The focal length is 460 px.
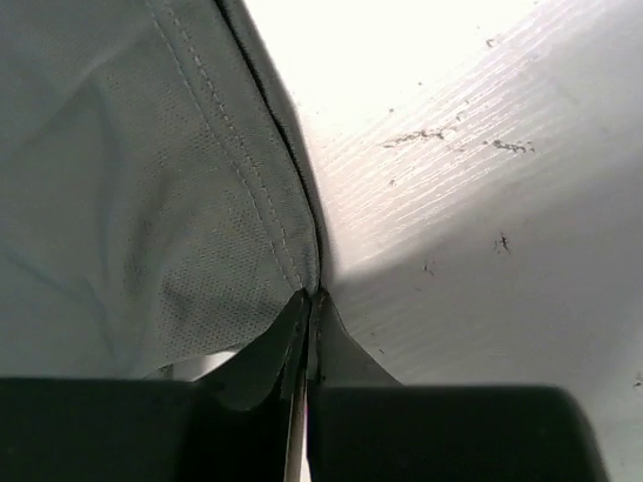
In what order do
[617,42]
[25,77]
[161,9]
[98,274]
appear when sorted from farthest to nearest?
[98,274]
[25,77]
[161,9]
[617,42]

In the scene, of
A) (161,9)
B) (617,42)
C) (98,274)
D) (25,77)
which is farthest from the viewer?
(98,274)

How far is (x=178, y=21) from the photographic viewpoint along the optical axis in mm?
125

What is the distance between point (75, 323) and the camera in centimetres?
19.6

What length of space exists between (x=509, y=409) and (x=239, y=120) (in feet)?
0.38

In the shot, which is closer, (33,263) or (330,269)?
(330,269)

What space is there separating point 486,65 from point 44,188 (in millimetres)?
155

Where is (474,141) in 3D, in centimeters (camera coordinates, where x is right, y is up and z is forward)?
(3.8, 2.5, 11.4)

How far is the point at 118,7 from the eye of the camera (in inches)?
5.10

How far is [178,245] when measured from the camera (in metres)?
0.15

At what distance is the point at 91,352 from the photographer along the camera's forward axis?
20.1 centimetres

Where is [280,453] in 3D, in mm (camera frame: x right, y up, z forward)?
(-5, -26, 56)

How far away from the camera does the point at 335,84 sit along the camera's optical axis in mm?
119

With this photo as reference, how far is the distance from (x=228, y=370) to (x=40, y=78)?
0.410 ft

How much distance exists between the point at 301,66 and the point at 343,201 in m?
0.04

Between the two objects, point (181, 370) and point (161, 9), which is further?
point (181, 370)

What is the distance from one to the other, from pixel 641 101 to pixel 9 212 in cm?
21.0

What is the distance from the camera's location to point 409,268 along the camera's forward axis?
13.4cm

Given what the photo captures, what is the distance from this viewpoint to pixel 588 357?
0.13 meters

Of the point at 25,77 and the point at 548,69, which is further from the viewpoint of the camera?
the point at 25,77

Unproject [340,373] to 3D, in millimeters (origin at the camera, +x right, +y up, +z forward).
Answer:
(3, -24, 82)

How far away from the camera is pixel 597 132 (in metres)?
0.10
